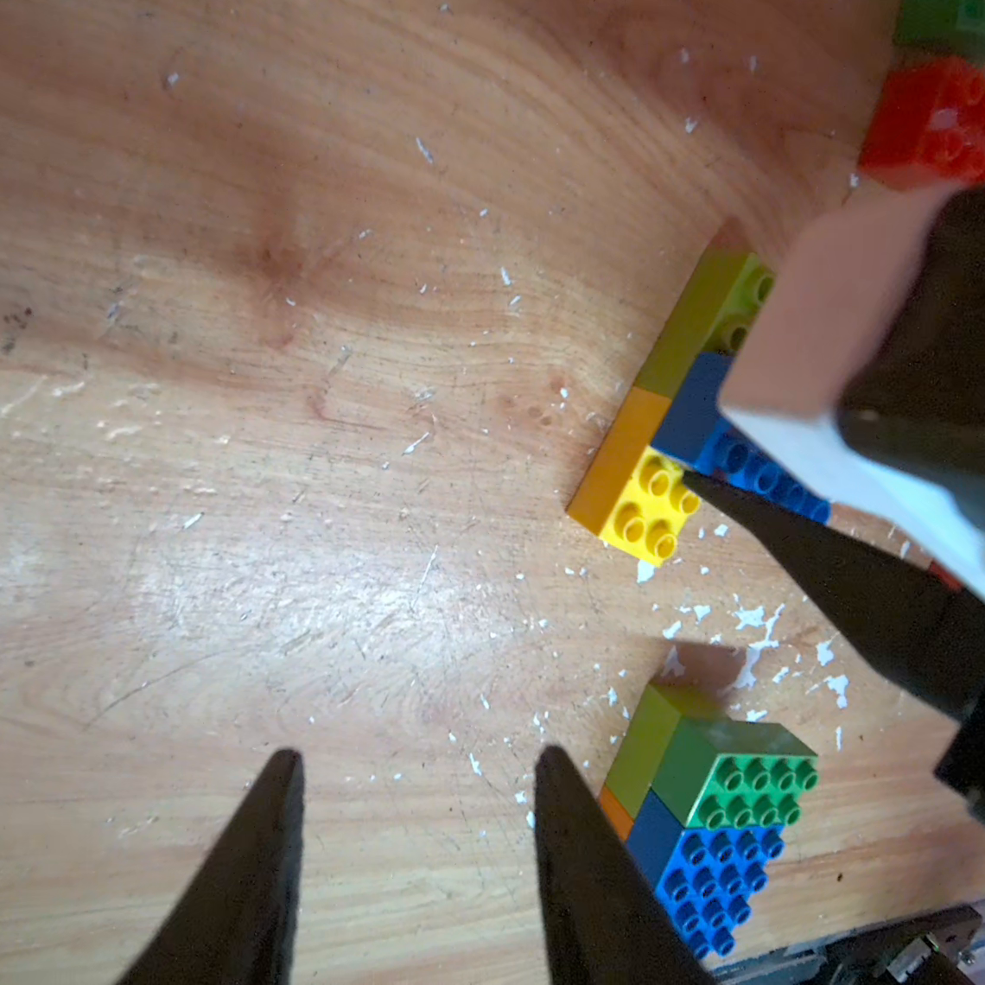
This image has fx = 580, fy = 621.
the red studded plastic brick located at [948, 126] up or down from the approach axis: up
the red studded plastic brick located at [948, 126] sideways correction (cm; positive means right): 17.6
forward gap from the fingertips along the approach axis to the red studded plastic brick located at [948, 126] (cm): 15.4
